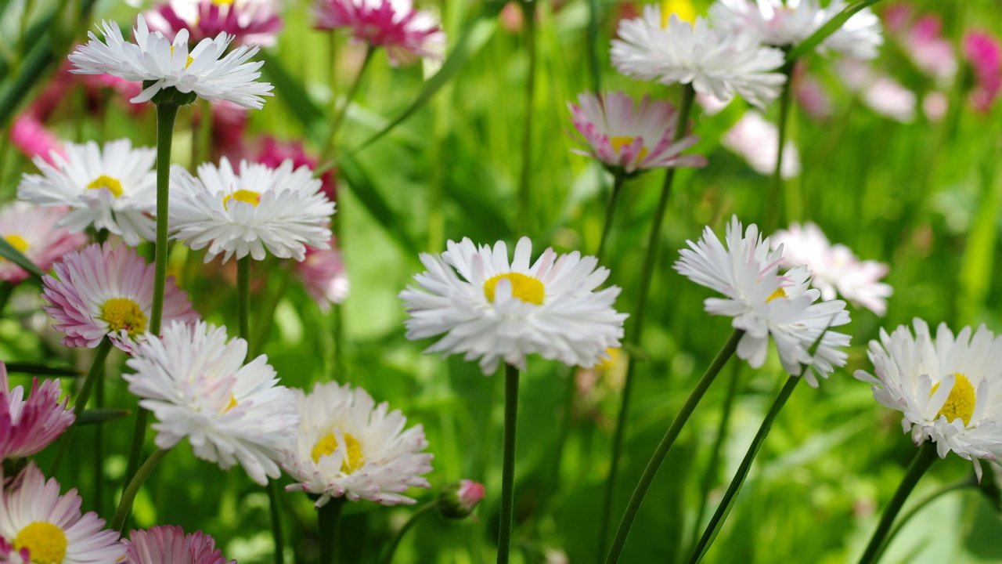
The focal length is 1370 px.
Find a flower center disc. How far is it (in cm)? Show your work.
Location: (517, 287)
Edge pixels: (484, 283), (545, 291)
Apparent size = √((545 - 484)² + (291 - 283)²) = 62 px
Real size ≈ 1.1 cm
Depth = focal length × real size / apparent size = 1370 × 1.1 / 62 = 24.3 cm
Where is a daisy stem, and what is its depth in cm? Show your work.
Location: (507, 461)
Edge pixels: (503, 562), (511, 365)
Apparent size = √((511 - 503)² + (562 - 365)²) = 197 px
Real size ≈ 3.6 cm
Depth = focal length × real size / apparent size = 1370 × 3.6 / 197 = 25.0 cm
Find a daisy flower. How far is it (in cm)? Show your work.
Location: (514, 305)
Edge pixels: (400, 295), (625, 315)
Apparent size = √((625 - 400)² + (315 - 295)²) = 226 px
Real size ≈ 4.0 cm
Depth = focal length × real size / apparent size = 1370 × 4.0 / 226 = 24.2 cm
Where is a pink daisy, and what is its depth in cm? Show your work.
Location: (108, 297)
Edge pixels: (42, 293), (190, 303)
Apparent size = √((190 - 42)² + (303 - 293)²) = 148 px
Real size ≈ 2.9 cm
Depth = focal length × real size / apparent size = 1370 × 2.9 / 148 = 26.8 cm
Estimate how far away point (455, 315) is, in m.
0.236
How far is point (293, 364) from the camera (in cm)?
37.2
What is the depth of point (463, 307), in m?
0.238
